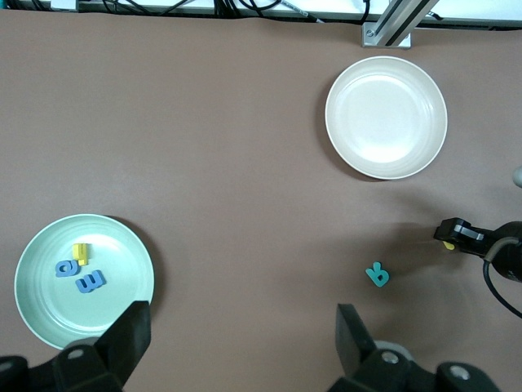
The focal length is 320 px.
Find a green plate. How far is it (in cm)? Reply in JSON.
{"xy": [49, 327], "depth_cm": 46.1}
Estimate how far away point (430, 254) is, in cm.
51.4
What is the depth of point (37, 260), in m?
0.47
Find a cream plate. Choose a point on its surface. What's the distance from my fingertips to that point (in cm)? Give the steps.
Where the fingertips would meet: at (243, 319), depth ≈ 16.4 cm
Cream plate: at (385, 156), depth ≈ 51.5 cm
Ahead = object depth − fingertip depth = 51.5 − 16.4 = 35.1 cm
Right of the fingertips ≈ 20.9 cm
Down from the fingertips ≈ -13.3 cm
Straight-line distance = √(ahead² + right² + down²) = √(35.1² + 20.9² + (-13.3)²) = 43.0 cm
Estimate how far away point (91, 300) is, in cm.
47.3
